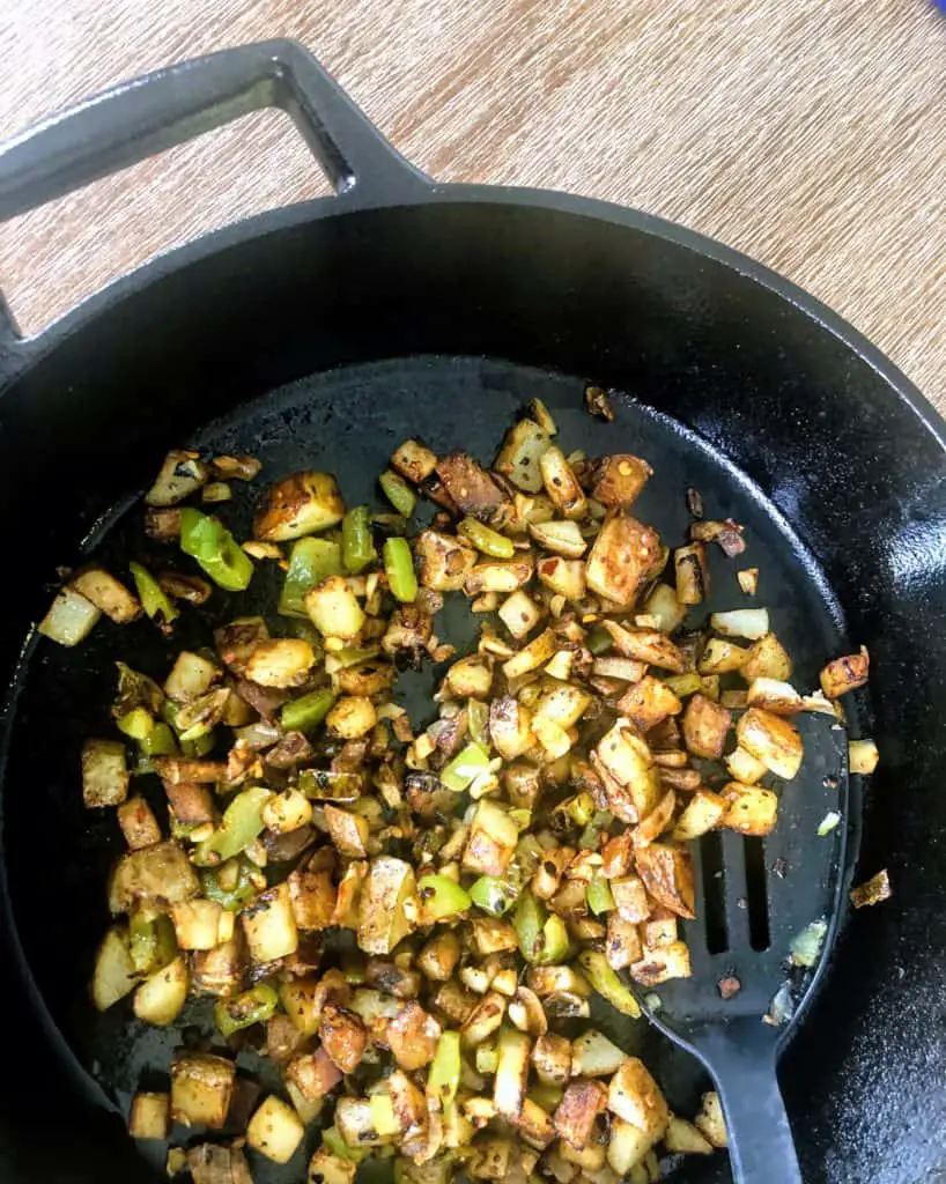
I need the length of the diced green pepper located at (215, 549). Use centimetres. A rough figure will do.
3

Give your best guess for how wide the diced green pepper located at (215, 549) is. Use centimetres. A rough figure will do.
1

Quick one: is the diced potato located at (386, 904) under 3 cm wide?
Yes

